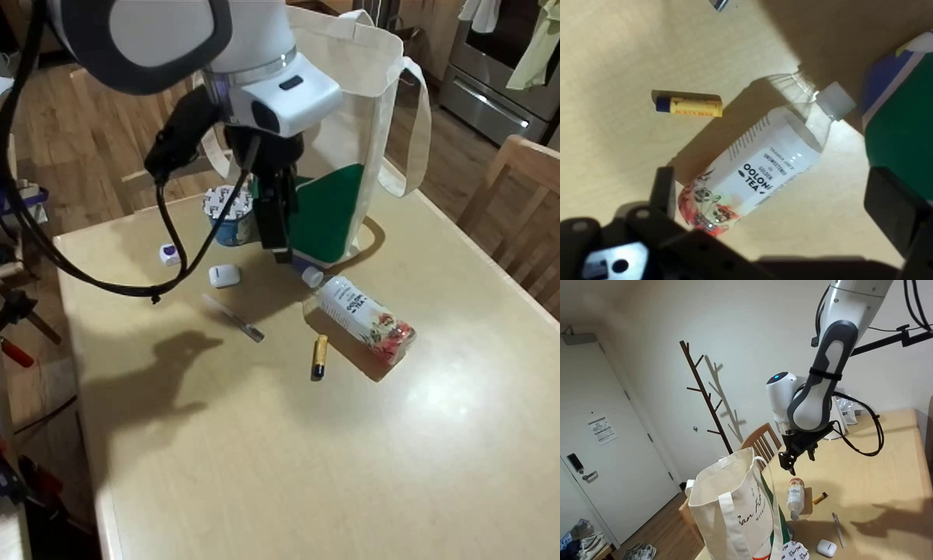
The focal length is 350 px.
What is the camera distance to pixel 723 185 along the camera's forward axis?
13.91 inches

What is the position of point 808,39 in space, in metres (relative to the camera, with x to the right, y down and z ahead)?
(0.057, -0.094, 0.345)

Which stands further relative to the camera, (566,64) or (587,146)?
(587,146)

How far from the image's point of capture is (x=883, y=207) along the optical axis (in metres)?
0.153

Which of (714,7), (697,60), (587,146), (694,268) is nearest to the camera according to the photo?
(694,268)

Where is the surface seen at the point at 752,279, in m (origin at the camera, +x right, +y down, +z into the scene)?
(0.001, 0.031, 0.079)

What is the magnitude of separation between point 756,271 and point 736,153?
275mm

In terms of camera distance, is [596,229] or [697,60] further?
[697,60]

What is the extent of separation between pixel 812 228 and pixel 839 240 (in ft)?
0.135

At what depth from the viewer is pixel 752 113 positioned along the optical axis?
380 millimetres

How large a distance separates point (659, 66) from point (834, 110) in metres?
0.177

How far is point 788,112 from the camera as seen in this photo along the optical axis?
360mm

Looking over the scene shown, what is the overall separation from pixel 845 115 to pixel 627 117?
0.231 m

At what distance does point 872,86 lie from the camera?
344mm

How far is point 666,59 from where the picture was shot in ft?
1.129

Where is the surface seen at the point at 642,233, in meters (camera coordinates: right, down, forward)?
(-0.031, 0.028, 0.103)

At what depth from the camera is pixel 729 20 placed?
330 millimetres

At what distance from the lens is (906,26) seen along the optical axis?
0.345 meters

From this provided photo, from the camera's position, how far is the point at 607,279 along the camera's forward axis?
0.356 ft

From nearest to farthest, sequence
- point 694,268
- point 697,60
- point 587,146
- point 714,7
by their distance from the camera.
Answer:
point 694,268, point 714,7, point 697,60, point 587,146

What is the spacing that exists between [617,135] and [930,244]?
0.344m

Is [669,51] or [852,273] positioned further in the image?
[669,51]

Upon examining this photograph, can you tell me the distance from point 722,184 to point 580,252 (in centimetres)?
26.4
